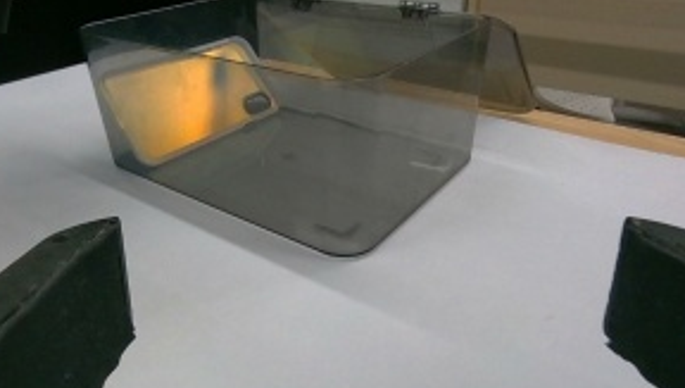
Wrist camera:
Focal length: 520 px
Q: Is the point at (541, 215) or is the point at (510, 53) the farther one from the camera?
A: point at (510, 53)
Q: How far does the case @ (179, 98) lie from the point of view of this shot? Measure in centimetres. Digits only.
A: 29.3
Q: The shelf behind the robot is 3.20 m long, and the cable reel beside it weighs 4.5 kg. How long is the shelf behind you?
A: The shelf behind me is 3.20 m long.
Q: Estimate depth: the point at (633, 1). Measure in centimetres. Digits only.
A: 124.8
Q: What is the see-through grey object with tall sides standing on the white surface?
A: It is a clear, smoky-grey plastic container.
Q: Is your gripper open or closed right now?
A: It is open.
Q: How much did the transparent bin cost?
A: I can't tell what the bin cost from the photo.
